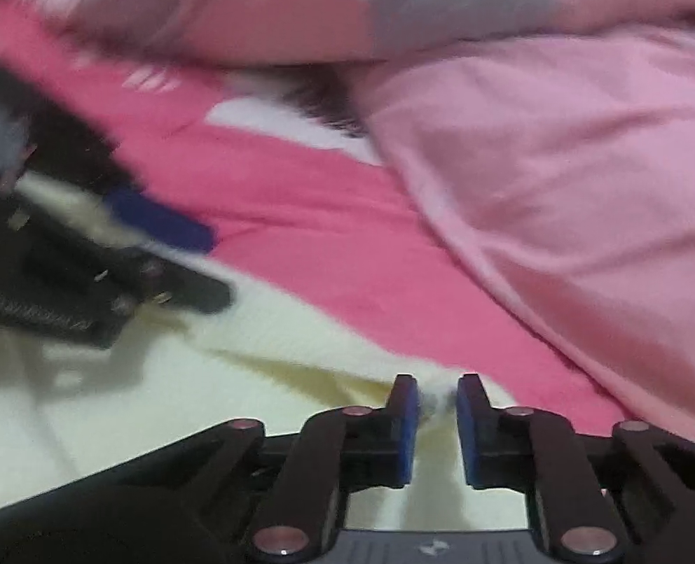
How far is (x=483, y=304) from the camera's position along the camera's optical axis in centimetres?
25.5

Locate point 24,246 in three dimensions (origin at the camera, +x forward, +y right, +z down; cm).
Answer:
(14.9, -10.7, -1.1)

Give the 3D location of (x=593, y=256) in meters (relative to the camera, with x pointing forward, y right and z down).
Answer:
(0.218, 0.110, -0.011)

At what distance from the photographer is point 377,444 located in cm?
9.2

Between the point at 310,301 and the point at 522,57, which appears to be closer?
the point at 310,301

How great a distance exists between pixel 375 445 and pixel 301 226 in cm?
20.4

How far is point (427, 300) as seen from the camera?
254 mm

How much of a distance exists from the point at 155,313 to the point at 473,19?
260 mm

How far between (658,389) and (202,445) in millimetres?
191

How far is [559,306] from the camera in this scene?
22.6 cm

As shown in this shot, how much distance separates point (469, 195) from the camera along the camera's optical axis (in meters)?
0.281

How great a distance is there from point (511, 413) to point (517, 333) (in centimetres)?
15.4

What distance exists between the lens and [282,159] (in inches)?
12.99

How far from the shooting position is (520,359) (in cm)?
23.1

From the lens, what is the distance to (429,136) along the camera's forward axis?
309 mm

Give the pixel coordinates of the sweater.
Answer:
[75, 430]

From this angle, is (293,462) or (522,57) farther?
(522,57)

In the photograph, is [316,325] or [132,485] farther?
[316,325]
